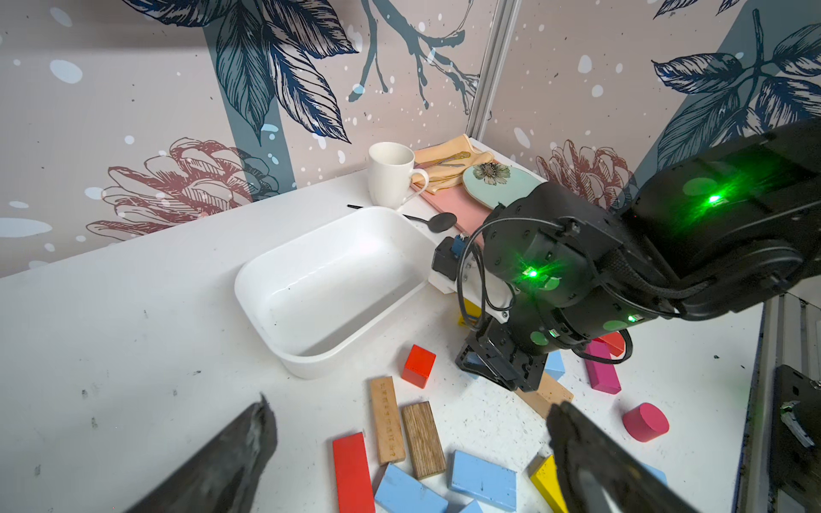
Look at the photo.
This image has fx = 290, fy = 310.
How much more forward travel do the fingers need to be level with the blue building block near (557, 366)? 186 millimetres
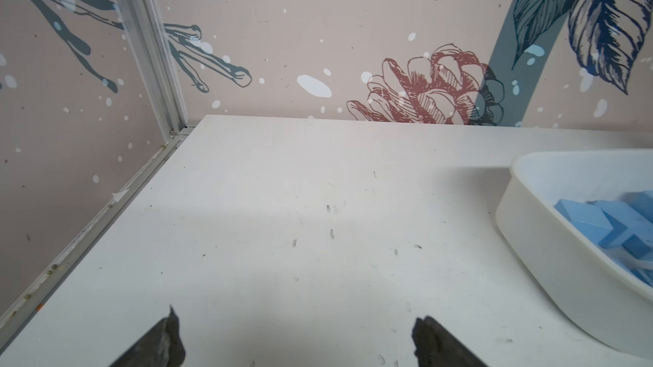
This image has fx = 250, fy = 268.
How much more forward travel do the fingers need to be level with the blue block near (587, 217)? 127 millimetres
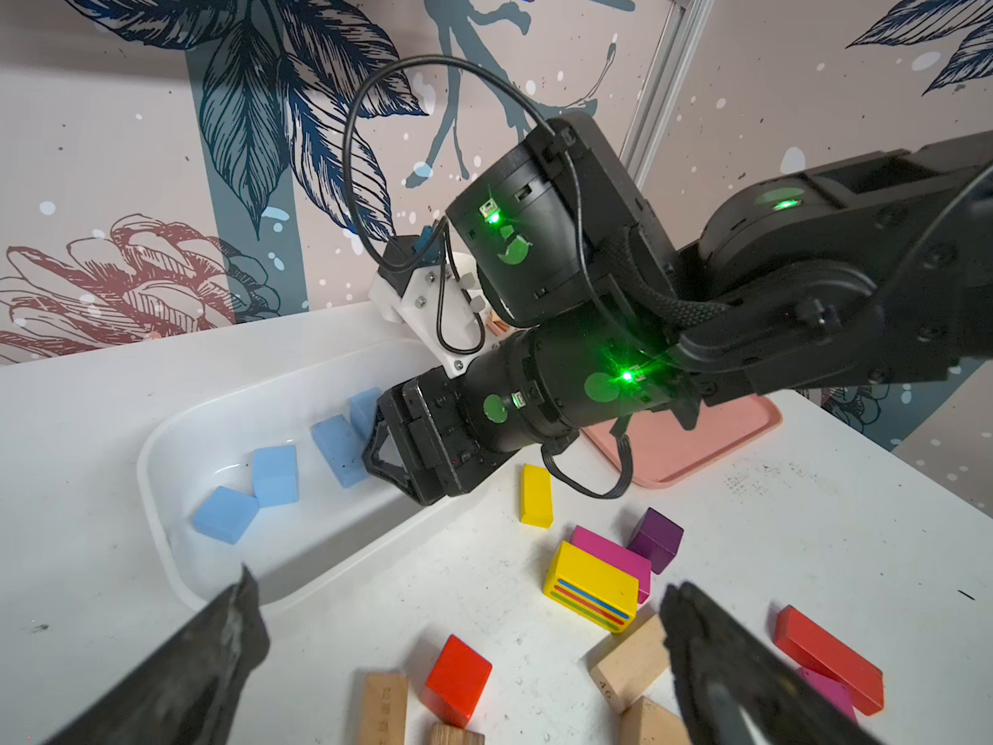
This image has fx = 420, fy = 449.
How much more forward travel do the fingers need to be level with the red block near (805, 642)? 119 millimetres
